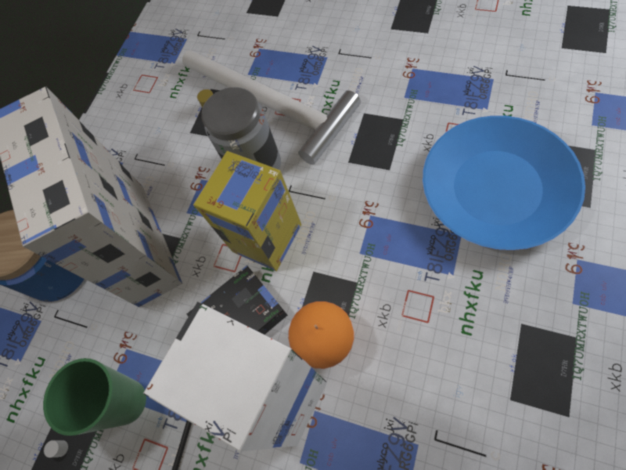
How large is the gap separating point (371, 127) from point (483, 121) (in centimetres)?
14.1

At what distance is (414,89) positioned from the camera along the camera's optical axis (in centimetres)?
63.6

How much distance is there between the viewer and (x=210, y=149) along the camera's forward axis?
0.646m

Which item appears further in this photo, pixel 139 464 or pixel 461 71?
pixel 461 71

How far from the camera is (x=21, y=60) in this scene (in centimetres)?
171.6

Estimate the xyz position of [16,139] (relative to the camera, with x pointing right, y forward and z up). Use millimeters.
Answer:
(-277, 433, 90)

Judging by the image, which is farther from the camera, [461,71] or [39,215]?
[461,71]

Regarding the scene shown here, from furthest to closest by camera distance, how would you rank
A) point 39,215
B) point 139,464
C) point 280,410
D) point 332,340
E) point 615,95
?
1. point 615,95
2. point 139,464
3. point 332,340
4. point 39,215
5. point 280,410

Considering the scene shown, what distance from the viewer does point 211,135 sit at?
1.705 ft

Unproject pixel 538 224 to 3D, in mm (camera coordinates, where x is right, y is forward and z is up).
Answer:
(256, 524, 12)

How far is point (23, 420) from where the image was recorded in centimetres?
53.1

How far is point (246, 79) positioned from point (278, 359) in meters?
0.465

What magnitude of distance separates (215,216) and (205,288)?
0.138 m

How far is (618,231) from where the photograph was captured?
20.44 inches

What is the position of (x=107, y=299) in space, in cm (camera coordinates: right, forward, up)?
(-25.6, 57.7, -8.0)

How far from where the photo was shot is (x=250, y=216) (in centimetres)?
44.4

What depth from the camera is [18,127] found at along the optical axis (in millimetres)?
438

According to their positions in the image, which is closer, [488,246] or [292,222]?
[488,246]

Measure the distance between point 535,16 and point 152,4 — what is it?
0.607m

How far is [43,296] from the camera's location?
56.0 centimetres

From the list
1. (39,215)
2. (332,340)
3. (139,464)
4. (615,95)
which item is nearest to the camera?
(39,215)

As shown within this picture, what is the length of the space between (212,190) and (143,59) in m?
0.398

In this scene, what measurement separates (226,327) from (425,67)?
1.617 feet
